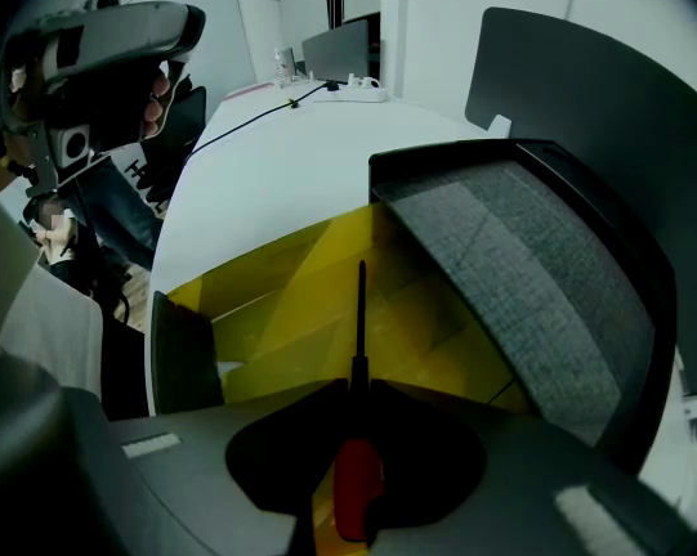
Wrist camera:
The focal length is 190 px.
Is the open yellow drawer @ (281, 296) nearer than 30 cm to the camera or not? yes
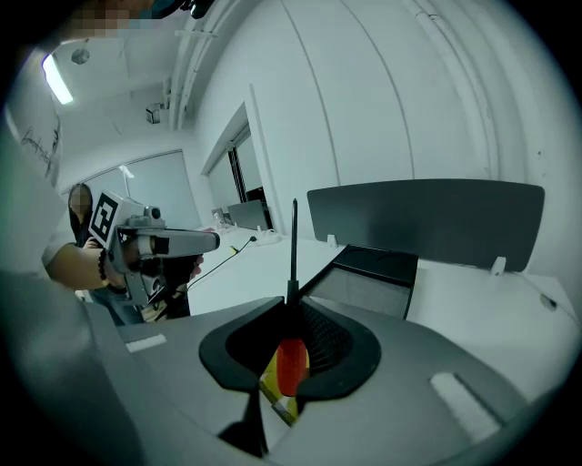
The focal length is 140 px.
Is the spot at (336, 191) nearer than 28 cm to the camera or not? no
